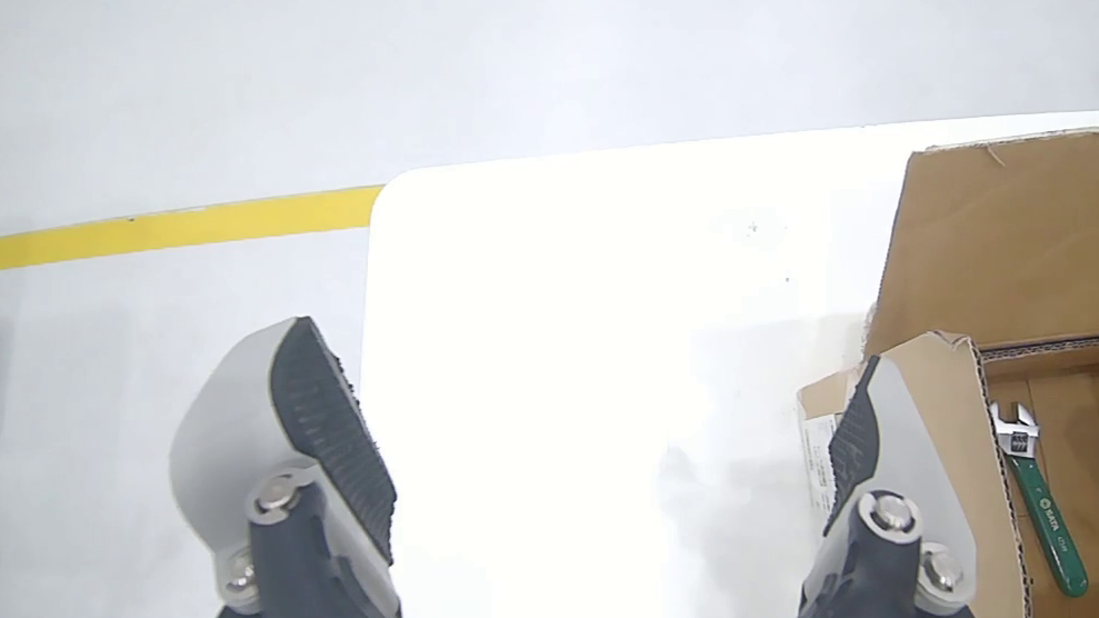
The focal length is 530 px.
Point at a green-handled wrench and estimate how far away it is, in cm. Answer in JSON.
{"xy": [1019, 435], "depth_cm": 40.2}
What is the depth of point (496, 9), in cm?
130.7
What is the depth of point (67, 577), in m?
1.180
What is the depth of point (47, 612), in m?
1.169
